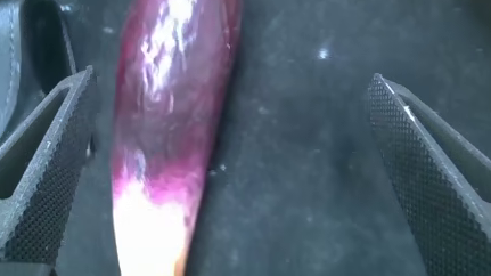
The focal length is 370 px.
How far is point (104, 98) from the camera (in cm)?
16.9
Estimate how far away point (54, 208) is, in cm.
9.2
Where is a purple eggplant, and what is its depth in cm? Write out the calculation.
Location: (171, 111)
Endpoints: (114, 112), (215, 133)
Size in the image = sqrt((215 - 114)^2 + (133 - 112)^2) = 103 px
Real size: about 4.0 cm
Distance from the camera = focal length * real size / size in the image = 370 * 4.0 / 103 = 14.4 cm
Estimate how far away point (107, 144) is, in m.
0.17
